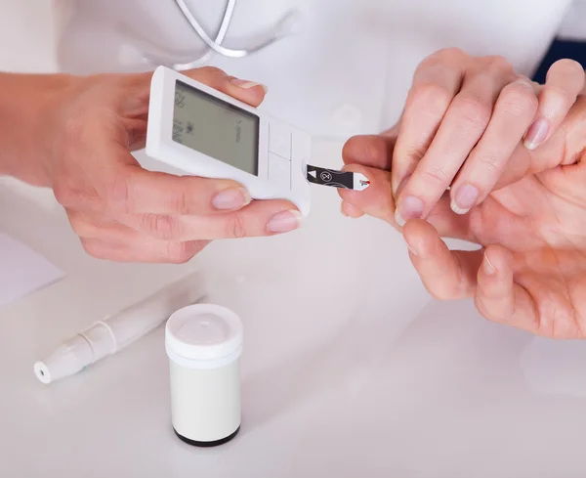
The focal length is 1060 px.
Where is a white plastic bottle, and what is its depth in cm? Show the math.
Location: (205, 373)
Endpoints: (202, 304), (207, 446)
Apparent span = √((207 − 202)² + (446 − 304)²) = 142 px
Physical span ≈ 5.5 cm
Depth = focal length × physical span / apparent span = 1060 × 5.5 / 142 = 41.1 cm
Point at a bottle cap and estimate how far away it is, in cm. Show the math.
Location: (203, 336)
Endpoints: (165, 337), (242, 335)
Apparent span = √((242 − 165)² + (337 − 335)²) = 77 px
Physical span ≈ 3.0 cm
Depth = focal length × physical span / apparent span = 1060 × 3.0 / 77 = 41.3 cm
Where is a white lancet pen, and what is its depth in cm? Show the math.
Location: (118, 330)
Endpoints: (36, 375), (202, 282)
Apparent span = √((202 − 36)² + (375 − 282)²) = 190 px
Physical span ≈ 8.3 cm
Depth = focal length × physical span / apparent span = 1060 × 8.3 / 190 = 46.3 cm
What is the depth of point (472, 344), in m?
0.479
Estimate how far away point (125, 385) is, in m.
0.447
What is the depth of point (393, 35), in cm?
57.7
